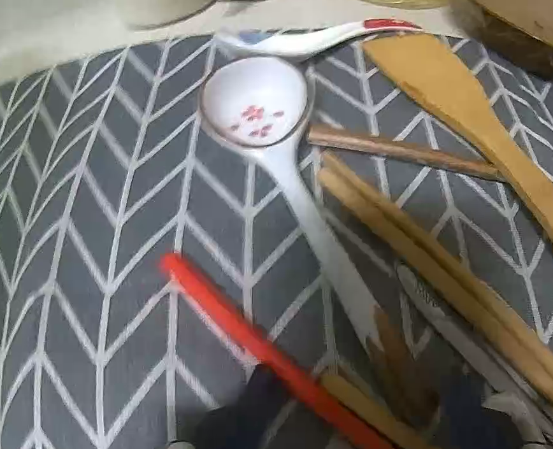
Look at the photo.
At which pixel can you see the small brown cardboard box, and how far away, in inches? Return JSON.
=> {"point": null, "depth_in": null}
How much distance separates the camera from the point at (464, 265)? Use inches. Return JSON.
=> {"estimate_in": 5.4}
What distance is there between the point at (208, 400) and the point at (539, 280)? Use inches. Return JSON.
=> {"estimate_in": 5.3}
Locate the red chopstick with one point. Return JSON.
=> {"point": [256, 335]}
